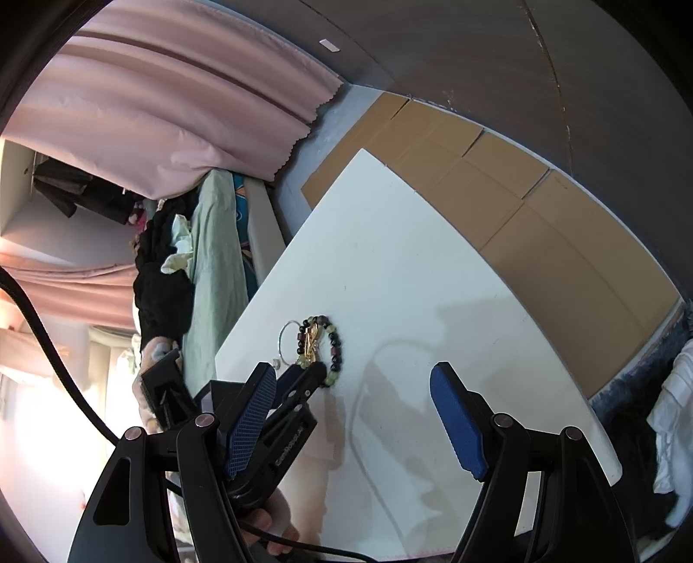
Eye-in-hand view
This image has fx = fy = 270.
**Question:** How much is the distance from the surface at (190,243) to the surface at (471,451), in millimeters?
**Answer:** 1115 millimeters

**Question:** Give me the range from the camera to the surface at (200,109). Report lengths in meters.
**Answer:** 0.939 meters

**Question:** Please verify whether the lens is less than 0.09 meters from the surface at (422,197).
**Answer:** no

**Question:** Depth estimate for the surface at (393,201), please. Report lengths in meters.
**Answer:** 0.216 meters

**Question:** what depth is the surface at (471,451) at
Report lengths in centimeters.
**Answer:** 6.8 centimeters

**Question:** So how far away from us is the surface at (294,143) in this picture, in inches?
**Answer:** 53.7 inches

